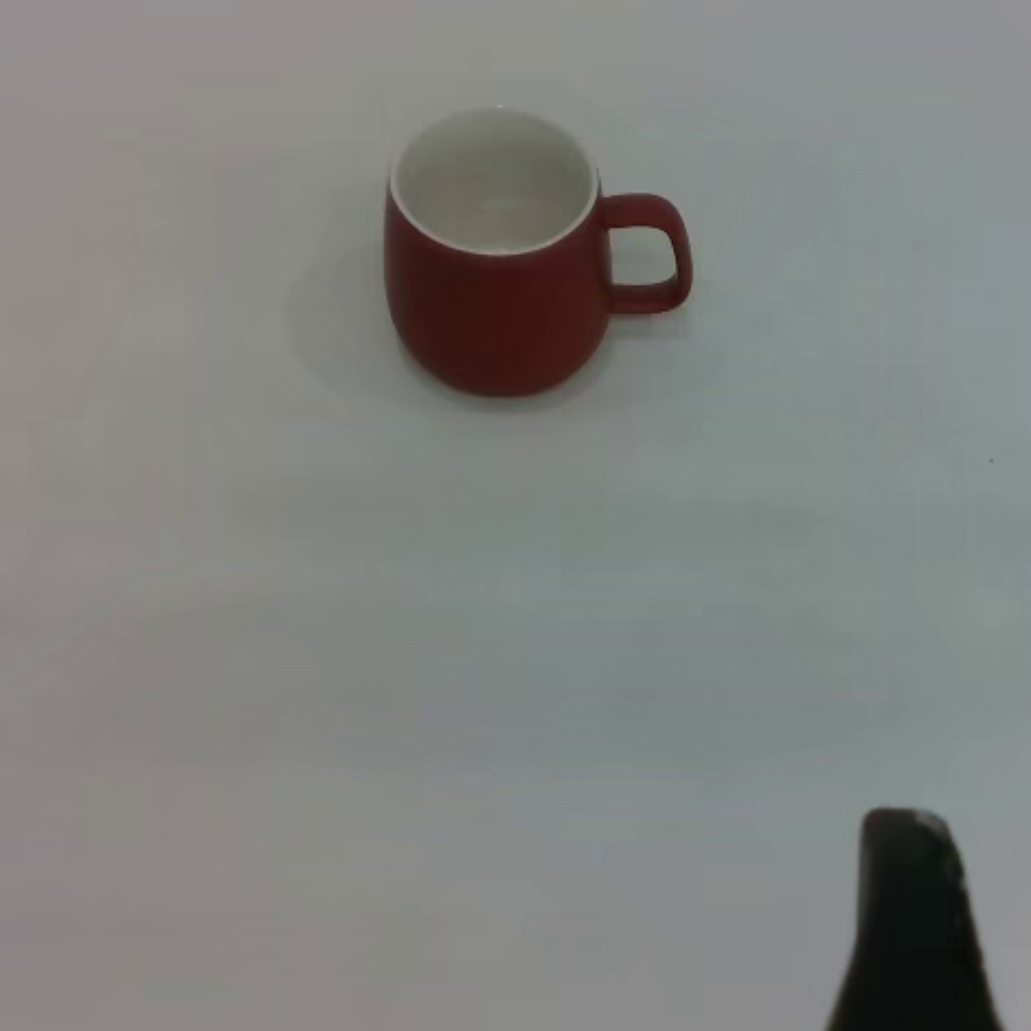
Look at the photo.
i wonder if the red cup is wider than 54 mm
yes

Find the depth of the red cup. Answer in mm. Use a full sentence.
From the viewpoint of this photo, the red cup is 485 mm away.

